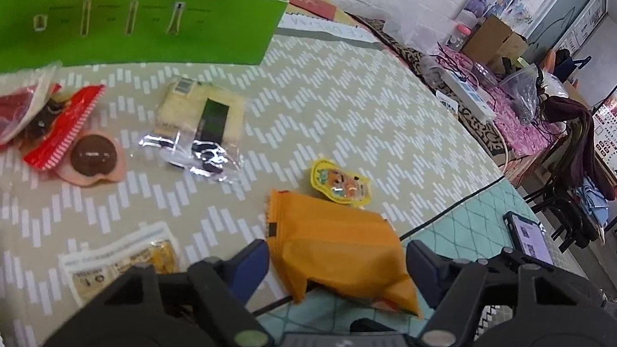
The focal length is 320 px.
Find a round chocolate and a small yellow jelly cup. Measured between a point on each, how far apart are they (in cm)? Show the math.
Round chocolate: pixel (95, 154), depth ≈ 13.1 cm
Small yellow jelly cup: pixel (341, 180), depth ≈ 21.2 cm
Gap in the image plane ≈ 13.1 cm
Depth gap = 21.2 − 13.1 = 8.1 cm
Straight-line distance = √(gap in the image plane² + depth gap²) = √(13.1² + 8.1²) = 15.4 cm
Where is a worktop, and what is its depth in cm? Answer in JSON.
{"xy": [380, 106], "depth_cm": 34.6}
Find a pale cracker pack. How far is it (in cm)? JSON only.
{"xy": [200, 115], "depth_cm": 18.4}
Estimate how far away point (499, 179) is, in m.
0.39
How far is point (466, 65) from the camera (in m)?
1.19
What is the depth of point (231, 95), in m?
0.22
